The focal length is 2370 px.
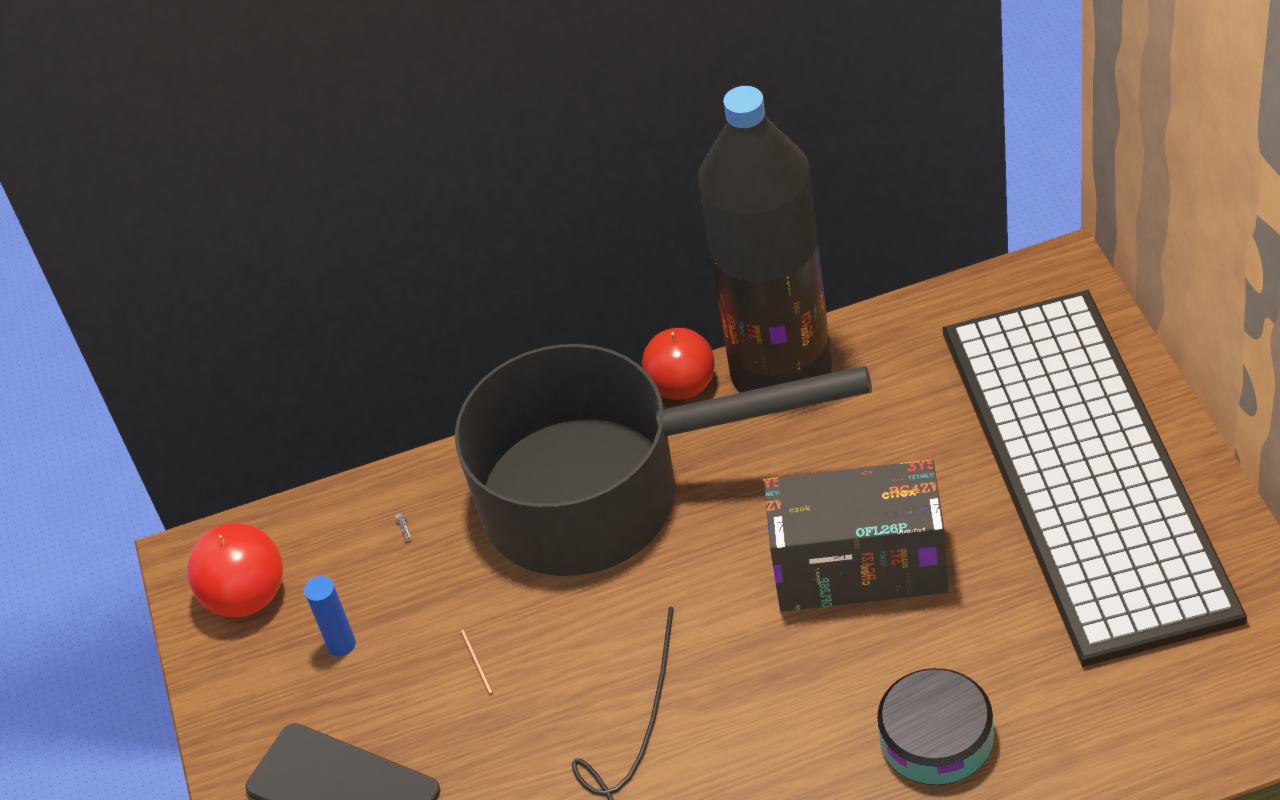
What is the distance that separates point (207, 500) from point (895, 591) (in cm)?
79.9

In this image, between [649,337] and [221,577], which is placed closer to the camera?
[221,577]

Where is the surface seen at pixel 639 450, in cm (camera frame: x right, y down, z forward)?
(0.0, 4.2, 199.4)

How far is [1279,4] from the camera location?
5.065ft

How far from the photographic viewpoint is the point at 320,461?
2357mm

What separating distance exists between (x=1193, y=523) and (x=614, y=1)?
0.666 meters

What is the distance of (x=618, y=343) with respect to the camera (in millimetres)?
2366

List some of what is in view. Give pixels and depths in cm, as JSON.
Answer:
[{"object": "pot", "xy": [589, 445], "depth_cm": 200.5}, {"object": "cylinder", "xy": [330, 615], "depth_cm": 186.2}]

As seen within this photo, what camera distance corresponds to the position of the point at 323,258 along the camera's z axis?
7.107 ft

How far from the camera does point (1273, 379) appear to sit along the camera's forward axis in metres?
1.771

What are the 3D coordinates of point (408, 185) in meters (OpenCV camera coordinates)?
(-0.208, -0.193, 2.135)

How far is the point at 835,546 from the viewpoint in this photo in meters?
1.810

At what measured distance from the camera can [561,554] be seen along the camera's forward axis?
1901 millimetres

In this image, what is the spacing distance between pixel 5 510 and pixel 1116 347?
1.565 meters

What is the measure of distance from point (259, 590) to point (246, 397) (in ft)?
1.304

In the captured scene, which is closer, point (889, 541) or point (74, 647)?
point (889, 541)

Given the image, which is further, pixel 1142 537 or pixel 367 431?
pixel 367 431

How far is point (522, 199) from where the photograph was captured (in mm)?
2189
